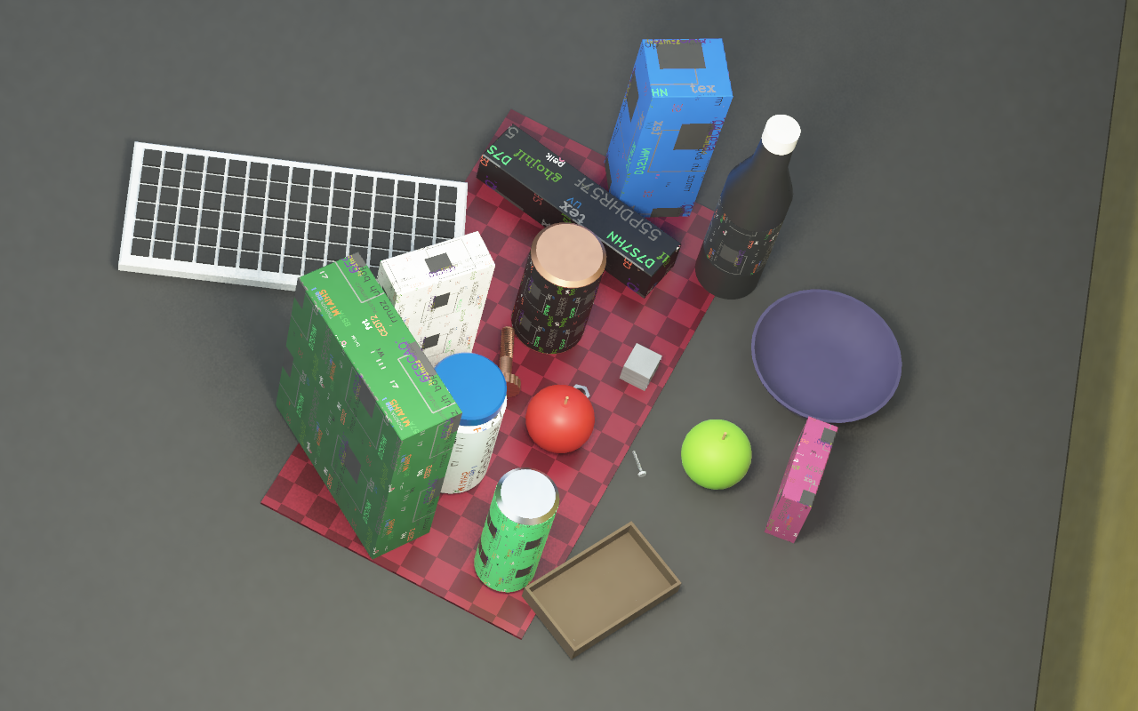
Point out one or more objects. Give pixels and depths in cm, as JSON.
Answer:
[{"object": "box", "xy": [366, 404], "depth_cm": 251.1}]

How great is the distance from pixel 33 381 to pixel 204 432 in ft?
0.499

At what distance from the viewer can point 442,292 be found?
8.605 ft

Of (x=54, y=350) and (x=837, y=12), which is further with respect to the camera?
(x=837, y=12)

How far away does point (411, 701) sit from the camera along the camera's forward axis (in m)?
2.599

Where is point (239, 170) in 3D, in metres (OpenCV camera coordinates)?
(-0.294, -0.166, 2.809)

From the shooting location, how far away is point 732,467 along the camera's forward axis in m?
2.706

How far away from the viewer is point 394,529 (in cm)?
262.4

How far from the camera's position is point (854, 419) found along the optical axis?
2.768 metres

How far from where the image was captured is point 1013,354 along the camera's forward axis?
287.0 centimetres

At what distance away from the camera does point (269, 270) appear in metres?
2.763

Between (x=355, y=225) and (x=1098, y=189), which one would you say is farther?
(x=1098, y=189)

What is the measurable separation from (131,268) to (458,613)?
0.426 meters

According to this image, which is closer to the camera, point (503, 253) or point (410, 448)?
point (410, 448)

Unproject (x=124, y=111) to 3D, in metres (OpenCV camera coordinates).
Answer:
(-0.402, -0.221, 2.844)

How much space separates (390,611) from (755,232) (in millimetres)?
462

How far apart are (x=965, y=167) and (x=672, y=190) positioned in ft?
1.016

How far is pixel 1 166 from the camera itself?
9.165 ft
